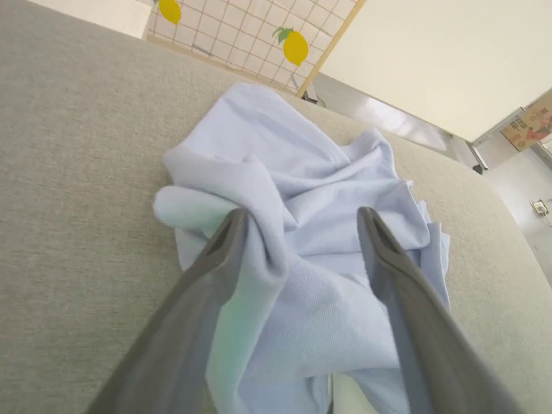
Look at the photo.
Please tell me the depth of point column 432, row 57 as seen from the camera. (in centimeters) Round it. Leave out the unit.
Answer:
103
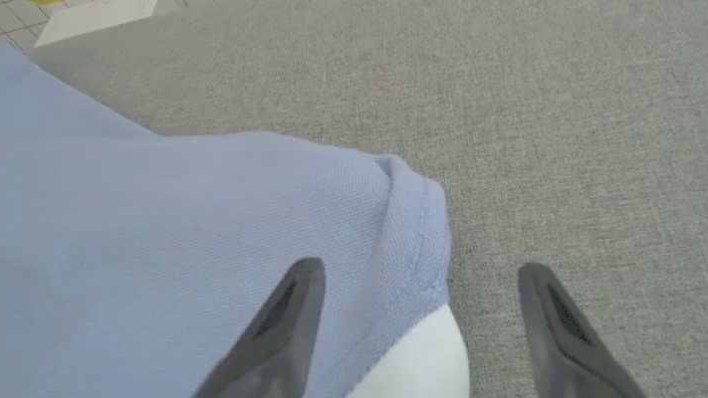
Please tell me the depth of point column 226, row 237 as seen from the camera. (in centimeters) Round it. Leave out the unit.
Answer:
19
